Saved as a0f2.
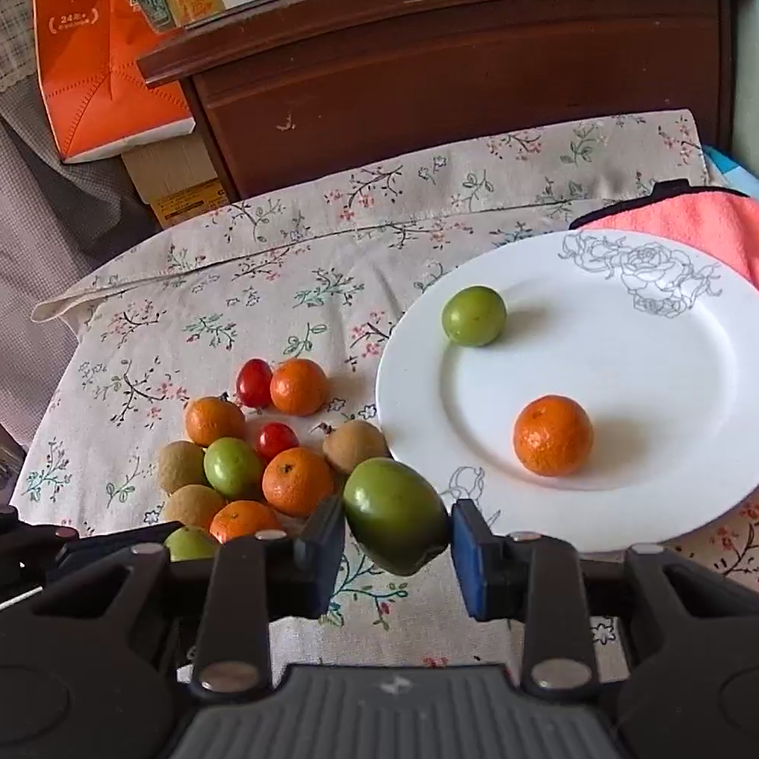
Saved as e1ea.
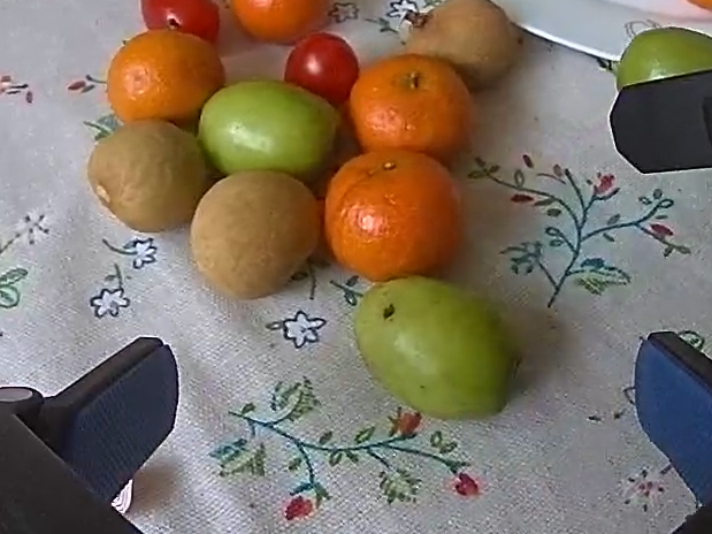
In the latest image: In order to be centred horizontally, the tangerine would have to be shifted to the right.
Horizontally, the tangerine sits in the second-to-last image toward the right.
